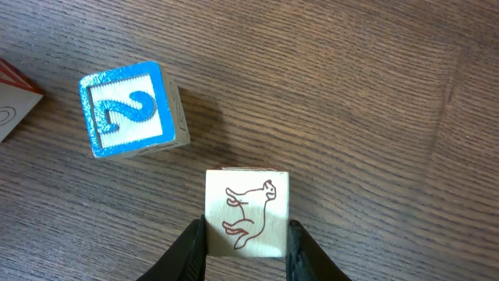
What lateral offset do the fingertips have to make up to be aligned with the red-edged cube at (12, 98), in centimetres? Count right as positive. -9.5
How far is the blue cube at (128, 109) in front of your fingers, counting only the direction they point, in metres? 0.012
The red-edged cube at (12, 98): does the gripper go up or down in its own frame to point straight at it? up
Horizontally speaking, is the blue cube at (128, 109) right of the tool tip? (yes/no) No.
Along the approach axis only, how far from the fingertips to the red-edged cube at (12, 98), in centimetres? 2.6
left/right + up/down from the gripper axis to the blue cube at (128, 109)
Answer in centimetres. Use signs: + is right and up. -4.1, 4.4
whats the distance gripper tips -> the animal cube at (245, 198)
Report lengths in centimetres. 1.6
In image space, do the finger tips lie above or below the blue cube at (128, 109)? Below.
